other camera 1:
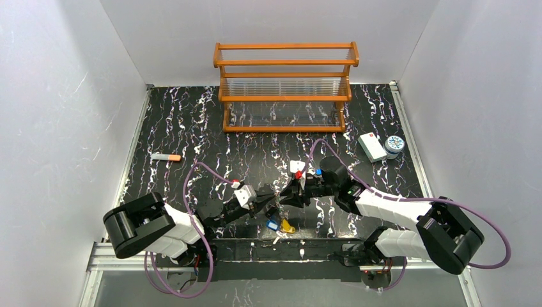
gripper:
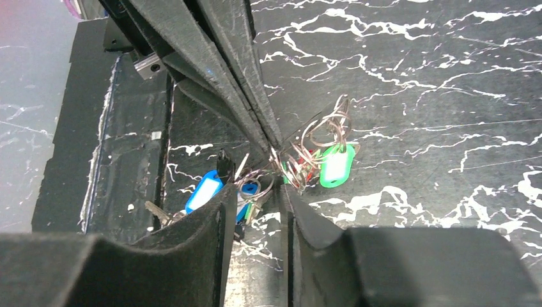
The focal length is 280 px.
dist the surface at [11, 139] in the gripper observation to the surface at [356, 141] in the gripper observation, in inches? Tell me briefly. 14.2 in or so.
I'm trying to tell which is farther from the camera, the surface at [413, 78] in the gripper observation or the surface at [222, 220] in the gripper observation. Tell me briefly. The surface at [413, 78] in the gripper observation is the more distant one.
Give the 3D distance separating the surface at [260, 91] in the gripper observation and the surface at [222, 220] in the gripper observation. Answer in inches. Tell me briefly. Approximately 2.4 in.
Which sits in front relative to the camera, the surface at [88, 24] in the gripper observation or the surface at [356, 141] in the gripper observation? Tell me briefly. It's the surface at [356, 141] in the gripper observation.
